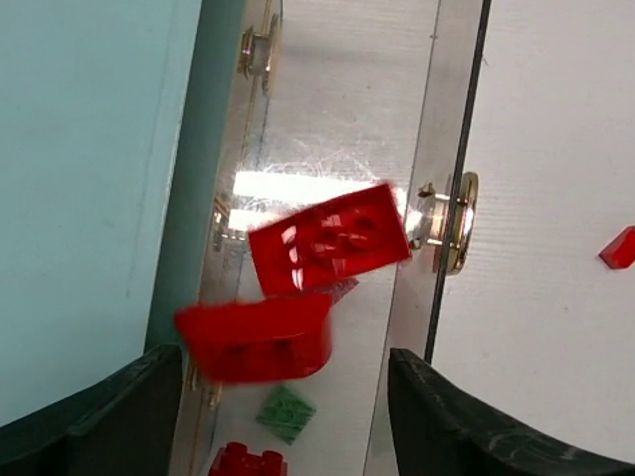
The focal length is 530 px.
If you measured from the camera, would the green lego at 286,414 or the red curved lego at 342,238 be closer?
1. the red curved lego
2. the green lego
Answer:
1
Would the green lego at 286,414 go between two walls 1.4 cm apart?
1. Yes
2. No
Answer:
2
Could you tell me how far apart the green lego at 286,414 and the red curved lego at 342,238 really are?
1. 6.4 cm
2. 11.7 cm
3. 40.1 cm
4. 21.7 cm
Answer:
4
